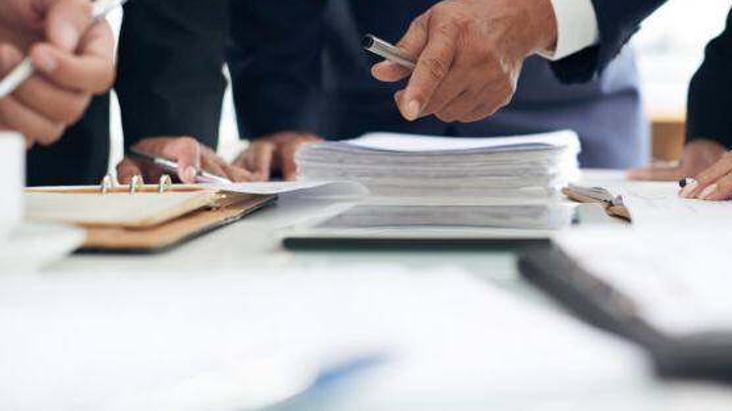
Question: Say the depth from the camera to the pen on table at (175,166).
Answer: ~1.33 m

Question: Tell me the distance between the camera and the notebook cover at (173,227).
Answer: ~1.04 m

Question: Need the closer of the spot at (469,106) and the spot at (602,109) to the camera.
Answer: the spot at (469,106)

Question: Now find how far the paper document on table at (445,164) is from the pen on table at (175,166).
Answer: ~0.25 m

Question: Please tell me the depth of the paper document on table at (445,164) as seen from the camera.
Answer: ~1.26 m

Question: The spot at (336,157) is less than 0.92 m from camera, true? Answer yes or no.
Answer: no

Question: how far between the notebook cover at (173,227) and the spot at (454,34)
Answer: ~0.41 m

